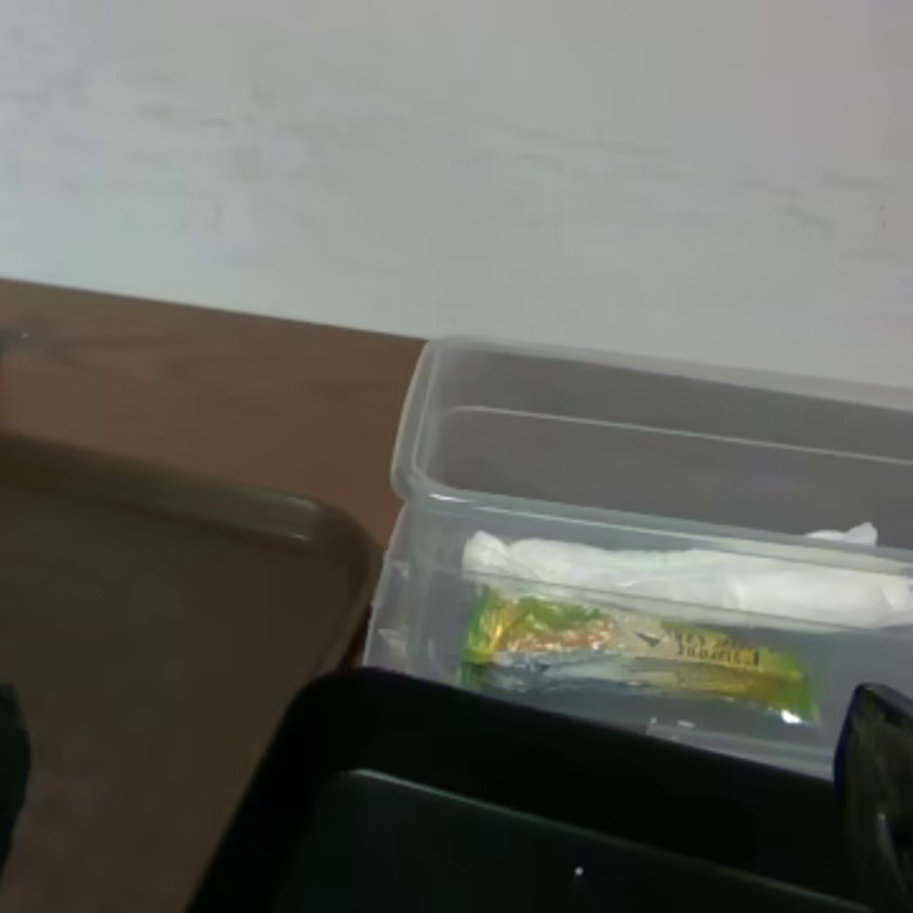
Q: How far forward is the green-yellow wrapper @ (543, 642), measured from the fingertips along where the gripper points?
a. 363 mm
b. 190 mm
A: b
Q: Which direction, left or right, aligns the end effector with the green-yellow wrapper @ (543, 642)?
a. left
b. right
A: b
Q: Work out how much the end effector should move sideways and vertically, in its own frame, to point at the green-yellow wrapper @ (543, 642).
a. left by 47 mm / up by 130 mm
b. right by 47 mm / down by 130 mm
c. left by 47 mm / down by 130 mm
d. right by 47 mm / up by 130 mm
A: b
